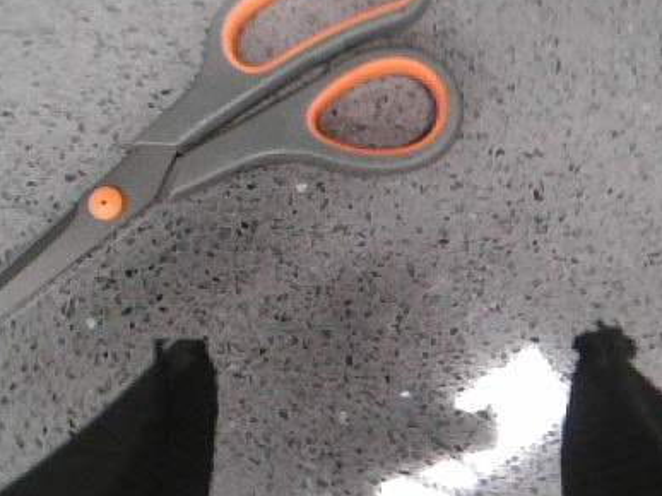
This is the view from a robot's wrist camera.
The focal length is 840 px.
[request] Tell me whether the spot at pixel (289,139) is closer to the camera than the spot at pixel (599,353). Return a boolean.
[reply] false
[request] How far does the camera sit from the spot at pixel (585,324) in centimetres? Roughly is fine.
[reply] 26 centimeters
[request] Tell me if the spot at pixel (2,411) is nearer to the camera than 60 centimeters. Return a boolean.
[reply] true
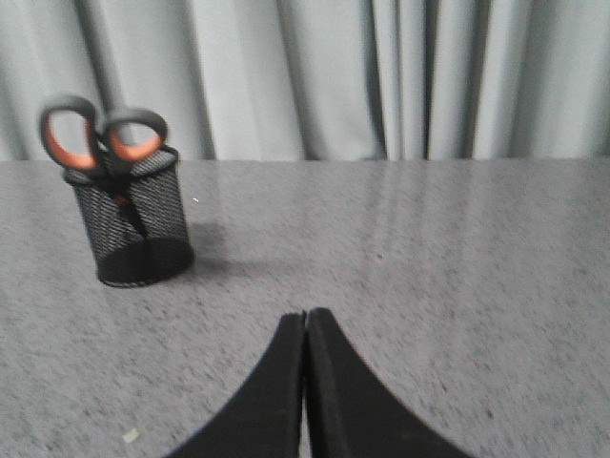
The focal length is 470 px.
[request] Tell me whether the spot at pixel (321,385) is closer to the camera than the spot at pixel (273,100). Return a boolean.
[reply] true
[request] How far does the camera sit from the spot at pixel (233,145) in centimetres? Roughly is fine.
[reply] 67 centimeters
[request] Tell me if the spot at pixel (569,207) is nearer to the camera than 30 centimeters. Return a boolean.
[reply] false
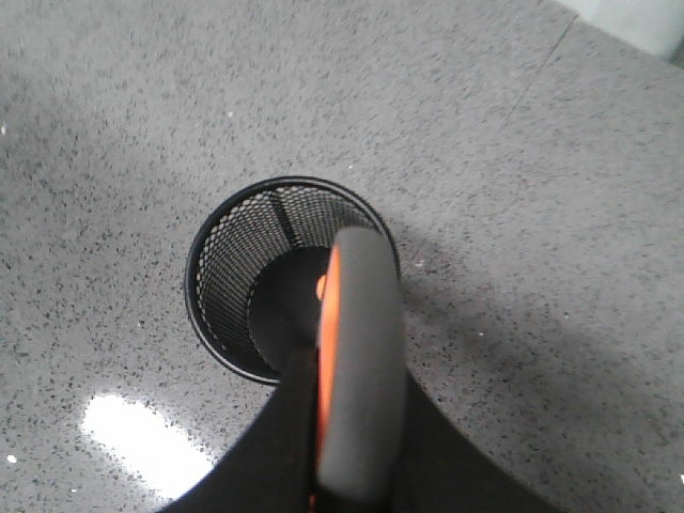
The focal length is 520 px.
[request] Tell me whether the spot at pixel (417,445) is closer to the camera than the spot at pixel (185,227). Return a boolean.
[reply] true
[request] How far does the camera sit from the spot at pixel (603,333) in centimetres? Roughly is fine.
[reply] 30 centimeters
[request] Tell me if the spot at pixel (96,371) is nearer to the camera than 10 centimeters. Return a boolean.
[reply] false
